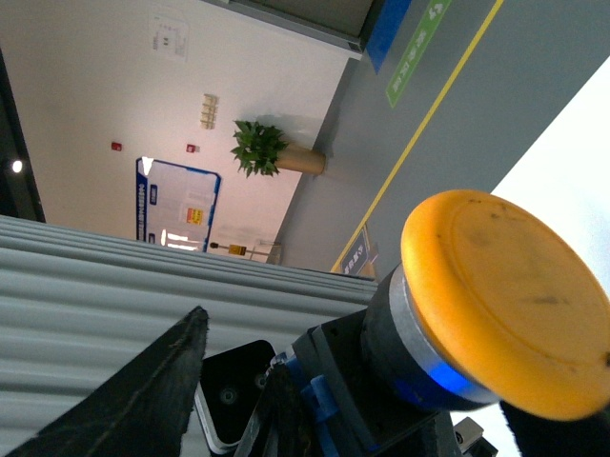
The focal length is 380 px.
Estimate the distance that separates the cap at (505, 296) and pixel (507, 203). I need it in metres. Around 0.020 metres
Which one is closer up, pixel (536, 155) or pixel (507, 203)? Pixel (507, 203)
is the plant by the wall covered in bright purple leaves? No, its leaves are green.
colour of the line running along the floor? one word Yellow
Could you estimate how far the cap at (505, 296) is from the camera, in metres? Around 0.054 metres
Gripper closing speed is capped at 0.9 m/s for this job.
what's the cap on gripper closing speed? The gripper closing speed is capped at 0.9 m/s.
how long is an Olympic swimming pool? An Olympic swimming pool is 50 metres long.
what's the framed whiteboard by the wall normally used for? It's used for writing or posting notes and information for people to read.
